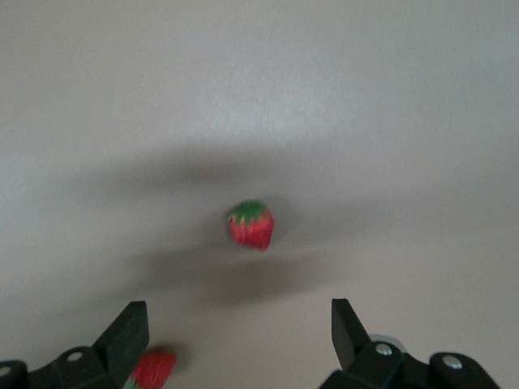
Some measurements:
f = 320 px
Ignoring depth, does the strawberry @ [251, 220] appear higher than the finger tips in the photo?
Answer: yes
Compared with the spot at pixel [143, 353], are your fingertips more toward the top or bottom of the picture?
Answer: top
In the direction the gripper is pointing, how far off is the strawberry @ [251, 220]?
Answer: 70 mm
